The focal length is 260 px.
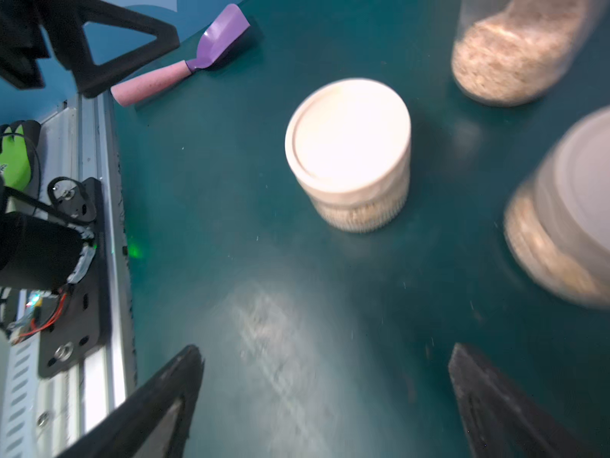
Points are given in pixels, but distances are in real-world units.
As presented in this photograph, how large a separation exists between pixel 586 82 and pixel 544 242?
16.2 centimetres

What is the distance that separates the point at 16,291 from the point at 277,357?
0.328 meters

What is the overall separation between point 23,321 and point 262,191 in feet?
0.908

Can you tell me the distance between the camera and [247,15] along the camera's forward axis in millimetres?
375

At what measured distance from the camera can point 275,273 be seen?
0.730 feet

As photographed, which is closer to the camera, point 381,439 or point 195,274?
point 381,439

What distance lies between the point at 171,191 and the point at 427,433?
0.305m

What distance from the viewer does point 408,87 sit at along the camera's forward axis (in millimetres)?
240

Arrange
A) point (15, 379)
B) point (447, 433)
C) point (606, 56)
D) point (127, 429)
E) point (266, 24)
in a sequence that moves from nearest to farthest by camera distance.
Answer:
1. point (127, 429)
2. point (447, 433)
3. point (606, 56)
4. point (15, 379)
5. point (266, 24)

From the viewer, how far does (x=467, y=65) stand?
18.8 centimetres

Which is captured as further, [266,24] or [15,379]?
[266,24]

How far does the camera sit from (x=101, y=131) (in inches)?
14.91

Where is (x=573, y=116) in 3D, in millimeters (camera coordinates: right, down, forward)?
(210, -81, 182)

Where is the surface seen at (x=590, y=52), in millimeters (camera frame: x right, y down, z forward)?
(241, -138, 192)

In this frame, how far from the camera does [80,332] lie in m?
0.255

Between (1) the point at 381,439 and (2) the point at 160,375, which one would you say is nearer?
(2) the point at 160,375

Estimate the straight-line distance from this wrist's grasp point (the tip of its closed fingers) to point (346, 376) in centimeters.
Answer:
9.9

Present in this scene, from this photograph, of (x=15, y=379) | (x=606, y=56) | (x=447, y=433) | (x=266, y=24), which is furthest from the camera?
(x=266, y=24)

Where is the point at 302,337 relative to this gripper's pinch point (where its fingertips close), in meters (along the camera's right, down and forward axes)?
(-0.007, 0.031, 0.101)

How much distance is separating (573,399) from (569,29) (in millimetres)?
204

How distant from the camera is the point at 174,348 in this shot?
0.231 meters

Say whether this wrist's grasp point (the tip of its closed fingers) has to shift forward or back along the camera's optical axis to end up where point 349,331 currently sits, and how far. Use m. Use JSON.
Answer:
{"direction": "forward", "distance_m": 0.092}

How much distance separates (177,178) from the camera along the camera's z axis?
0.299 metres

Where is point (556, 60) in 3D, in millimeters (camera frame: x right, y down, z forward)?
(173, -108, 159)

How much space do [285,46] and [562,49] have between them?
0.280 metres

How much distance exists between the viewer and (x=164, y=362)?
0.229m

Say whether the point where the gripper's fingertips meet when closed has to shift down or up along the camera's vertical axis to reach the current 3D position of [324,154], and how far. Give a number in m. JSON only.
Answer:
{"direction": "up", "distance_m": 0.089}
